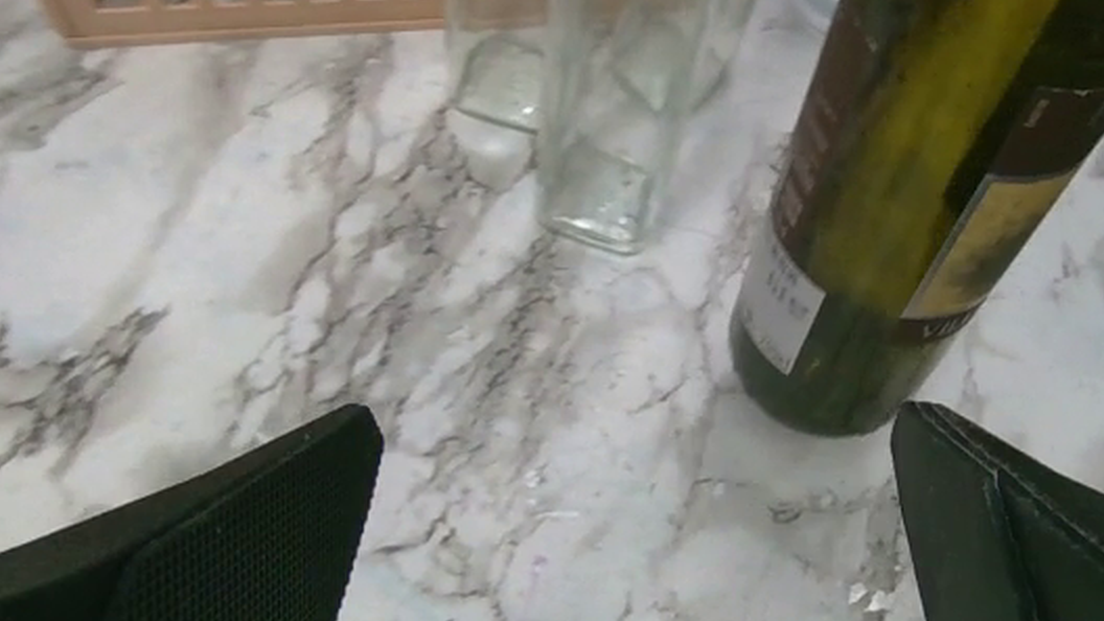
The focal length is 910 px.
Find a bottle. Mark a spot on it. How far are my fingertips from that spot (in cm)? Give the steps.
Where the fingertips would meet: pixel (632, 424), depth: about 14.9 cm
Bottle: pixel (954, 111), depth: about 21.4 cm
Forward = object depth - fingertip depth = 21.4 - 14.9 = 6.5 cm
Right of the fingertips: about 7.3 cm
Down from the fingertips: about -6.6 cm
Distance = sqrt(forward^2 + right^2 + down^2) = sqrt(6.5^2 + 7.3^2 + (-6.6)^2) = 11.8 cm
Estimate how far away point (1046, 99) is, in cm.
20.5
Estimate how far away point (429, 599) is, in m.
0.33
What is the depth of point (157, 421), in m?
0.34
